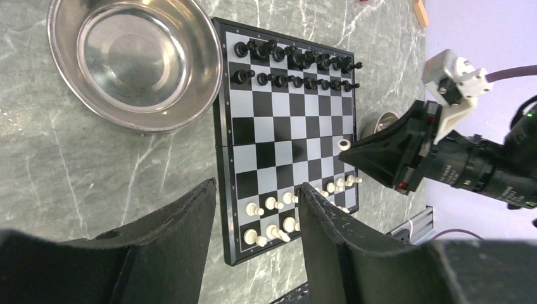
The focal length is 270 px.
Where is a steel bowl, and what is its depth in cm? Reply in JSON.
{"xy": [137, 49], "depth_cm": 25.6}
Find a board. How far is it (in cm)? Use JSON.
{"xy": [282, 126], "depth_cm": 36.6}
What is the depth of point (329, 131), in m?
0.435
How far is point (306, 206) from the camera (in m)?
0.120
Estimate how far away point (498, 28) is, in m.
0.651
